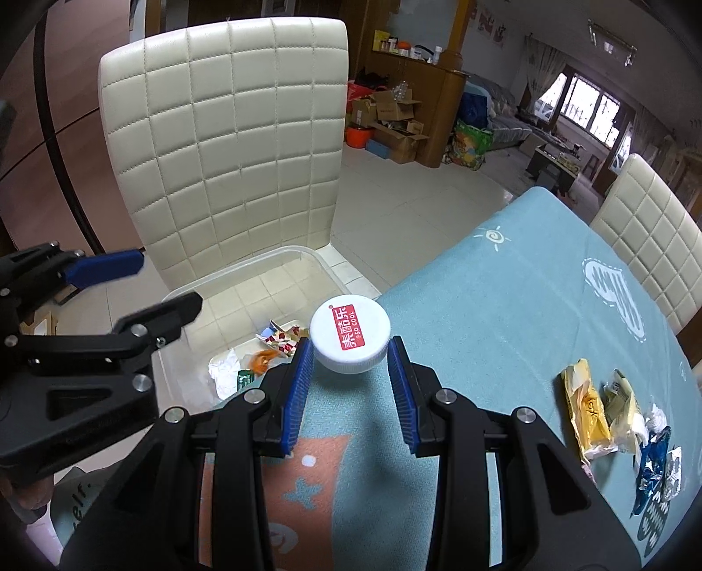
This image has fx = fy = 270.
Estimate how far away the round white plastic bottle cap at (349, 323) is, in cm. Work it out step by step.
Real size ≈ 3.9 cm
Opposite edges: (349, 294), (349, 374)
Size in pixels = 374 - 294 = 80 px
Distance = focal length * real size / size in pixels = 270 * 3.9 / 80 = 13.2 cm
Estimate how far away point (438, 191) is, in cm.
181.2
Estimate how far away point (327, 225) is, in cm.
59.9
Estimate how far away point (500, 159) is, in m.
2.633
